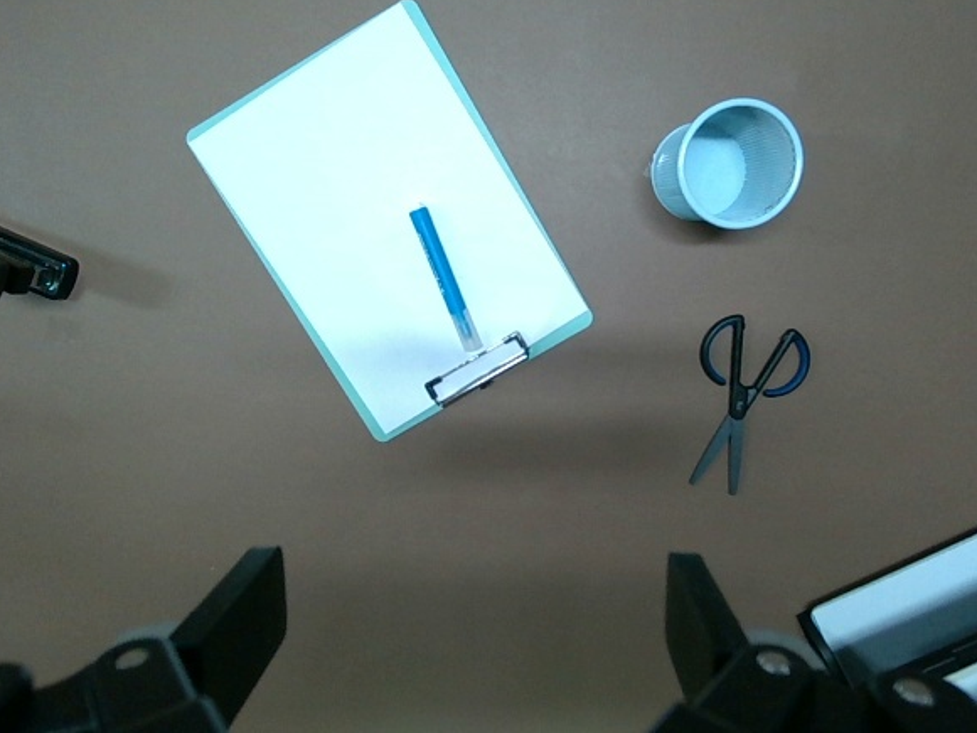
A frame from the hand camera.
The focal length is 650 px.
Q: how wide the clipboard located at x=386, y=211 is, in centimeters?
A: 22.2
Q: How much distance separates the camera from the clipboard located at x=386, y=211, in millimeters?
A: 552
